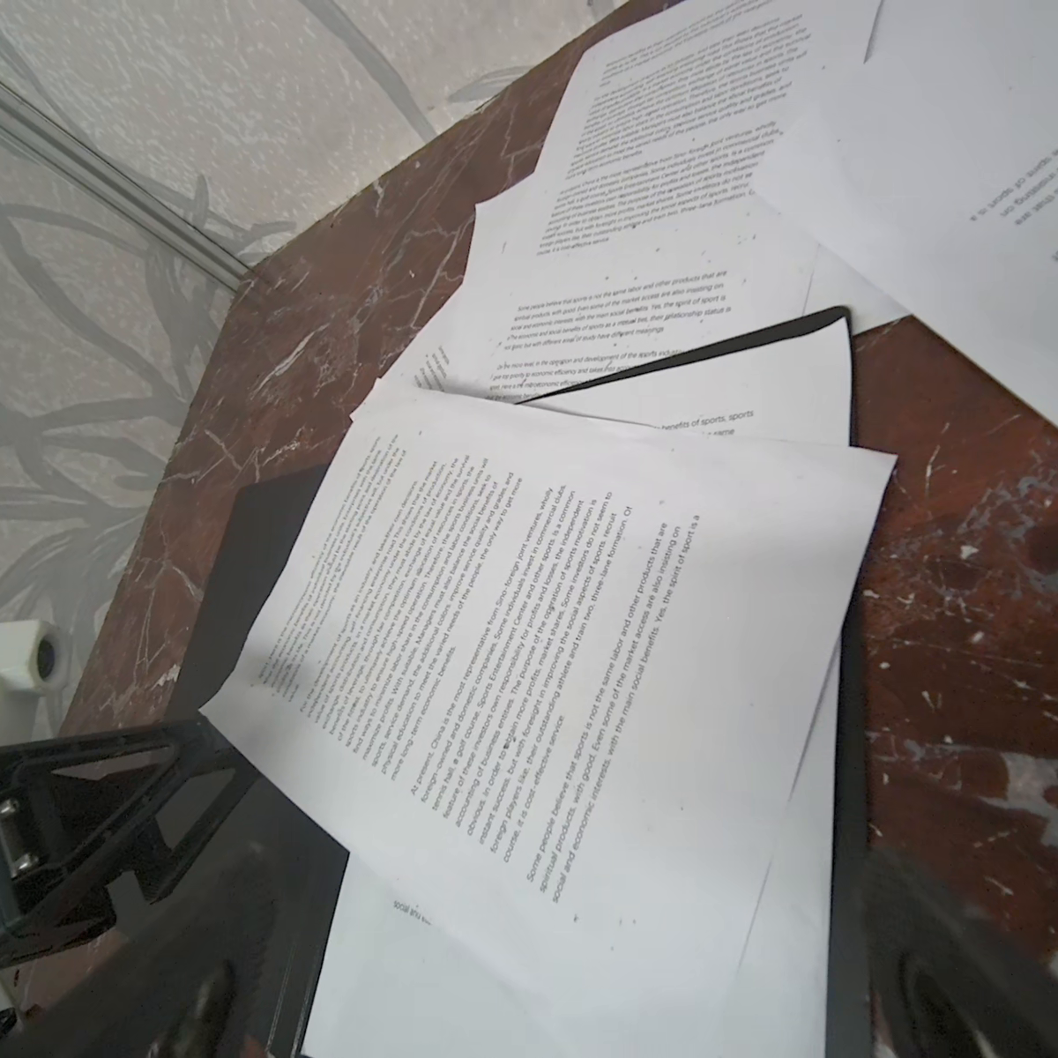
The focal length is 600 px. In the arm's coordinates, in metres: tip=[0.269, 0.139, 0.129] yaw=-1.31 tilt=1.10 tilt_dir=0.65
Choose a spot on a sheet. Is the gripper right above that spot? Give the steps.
Sheet: pixel (520, 553)
Going straight down, the gripper lands at: (790, 876)
Error right in the image ≈ -0.104 m
Error up in the image ≈ 0.130 m
Image right, in the arm's axes = (cos(yaw), sin(yaw)) = (cos(-1.31), sin(-1.31)) = (0.258, -0.966)
Image up, in the arm's axes = (-sin(yaw), cos(yaw)) = (0.966, 0.258)
Move = error right · image right + error up · image up = -0.104 · (0.258, -0.966) + 0.130 · (0.966, 0.258) = (0.099, 0.134) m
New position = tip + move = (0.269, 0.139) + (0.099, 0.134) = (0.368, 0.273) m
Distance to move = √(0.099² + 0.134²) = 0.167 m
Lined up (within 0.02 m)? 0.167 ≥ 0.02, so no
